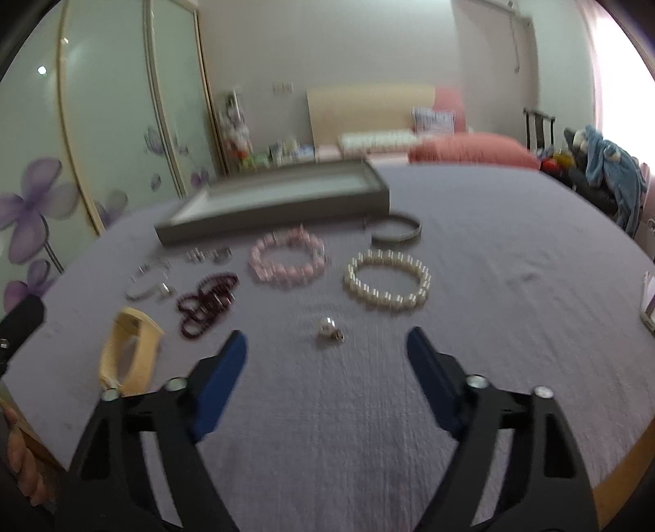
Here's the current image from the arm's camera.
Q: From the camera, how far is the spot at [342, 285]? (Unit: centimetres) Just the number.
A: 21.4
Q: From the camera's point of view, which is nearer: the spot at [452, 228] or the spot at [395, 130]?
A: spot at [452, 228]
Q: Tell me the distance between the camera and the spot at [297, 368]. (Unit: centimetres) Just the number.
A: 15.1
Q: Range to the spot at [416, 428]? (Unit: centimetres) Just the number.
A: 10.8
